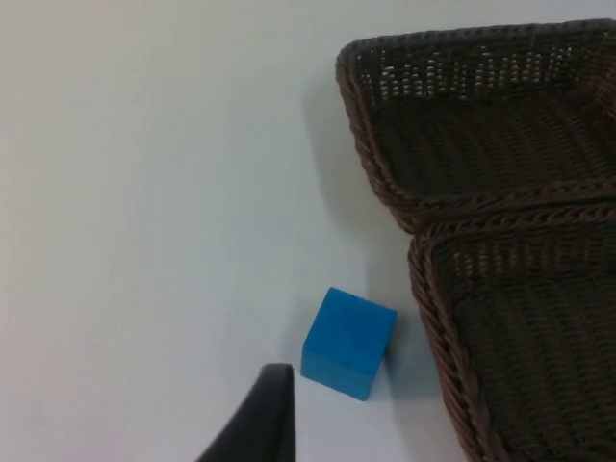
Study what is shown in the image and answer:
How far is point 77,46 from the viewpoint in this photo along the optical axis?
1.956ft

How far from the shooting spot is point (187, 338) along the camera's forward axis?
42.5cm

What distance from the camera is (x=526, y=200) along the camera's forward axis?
1.382ft

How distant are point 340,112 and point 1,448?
0.385 meters

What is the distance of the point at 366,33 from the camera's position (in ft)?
2.058

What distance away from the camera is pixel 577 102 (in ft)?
1.832

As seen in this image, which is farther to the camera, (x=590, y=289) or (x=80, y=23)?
(x=80, y=23)

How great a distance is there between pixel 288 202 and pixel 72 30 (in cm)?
31.2

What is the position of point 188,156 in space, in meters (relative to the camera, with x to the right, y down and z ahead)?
(-0.109, -0.076, 0.521)

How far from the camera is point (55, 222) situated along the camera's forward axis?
18.75 inches

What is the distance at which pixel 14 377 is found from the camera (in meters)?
0.404

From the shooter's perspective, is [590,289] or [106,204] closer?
[590,289]

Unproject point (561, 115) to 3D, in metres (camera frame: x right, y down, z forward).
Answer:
(0.229, -0.116, 0.547)

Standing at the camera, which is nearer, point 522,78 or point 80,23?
point 522,78

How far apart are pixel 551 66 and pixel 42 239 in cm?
46.9

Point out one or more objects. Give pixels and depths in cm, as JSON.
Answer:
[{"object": "blue cube", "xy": [349, 343], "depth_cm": 37.9}]

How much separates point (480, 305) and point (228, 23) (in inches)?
15.69

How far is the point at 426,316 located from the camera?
1.241ft
